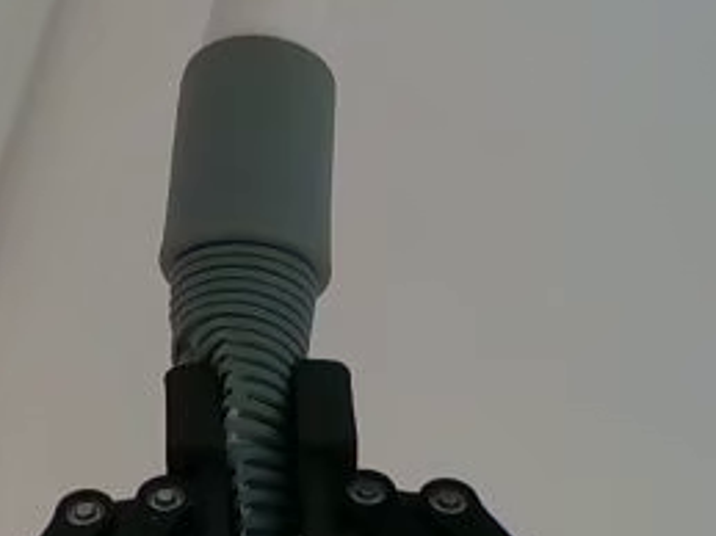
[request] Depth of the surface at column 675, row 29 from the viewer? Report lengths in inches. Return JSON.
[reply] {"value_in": 17.6}
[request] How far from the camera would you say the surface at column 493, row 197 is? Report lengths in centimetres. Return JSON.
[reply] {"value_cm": 44.2}
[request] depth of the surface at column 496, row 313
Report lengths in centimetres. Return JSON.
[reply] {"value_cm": 44.2}
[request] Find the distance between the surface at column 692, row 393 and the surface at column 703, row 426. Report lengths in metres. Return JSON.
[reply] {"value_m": 0.013}
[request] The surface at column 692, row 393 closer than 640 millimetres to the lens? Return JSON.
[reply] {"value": true}
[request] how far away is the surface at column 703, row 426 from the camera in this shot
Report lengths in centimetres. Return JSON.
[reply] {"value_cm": 44.1}
